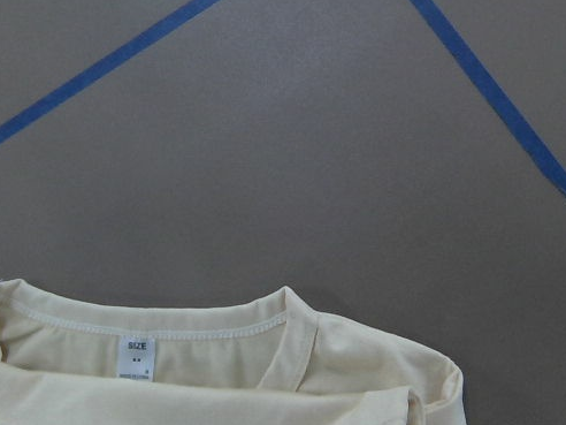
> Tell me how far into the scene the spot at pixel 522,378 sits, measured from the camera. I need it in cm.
25.0 centimeters.
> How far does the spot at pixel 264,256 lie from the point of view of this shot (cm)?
28.3 centimeters.
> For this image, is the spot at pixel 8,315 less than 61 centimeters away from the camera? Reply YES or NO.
YES.
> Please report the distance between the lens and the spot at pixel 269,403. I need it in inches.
9.5 inches.
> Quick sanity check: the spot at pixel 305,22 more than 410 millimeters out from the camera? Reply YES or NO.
NO.
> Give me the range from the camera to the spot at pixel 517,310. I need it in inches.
10.1 inches.
